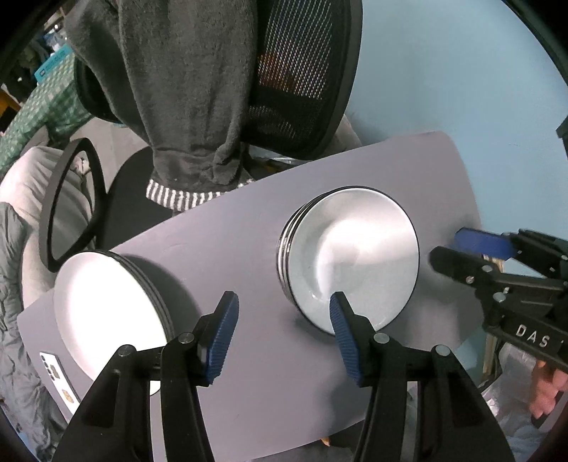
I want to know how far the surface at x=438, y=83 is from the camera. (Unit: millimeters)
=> 227
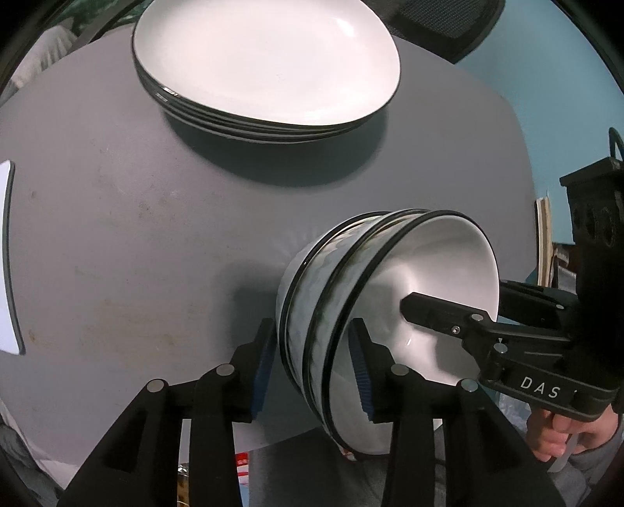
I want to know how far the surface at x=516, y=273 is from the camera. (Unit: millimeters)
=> 306
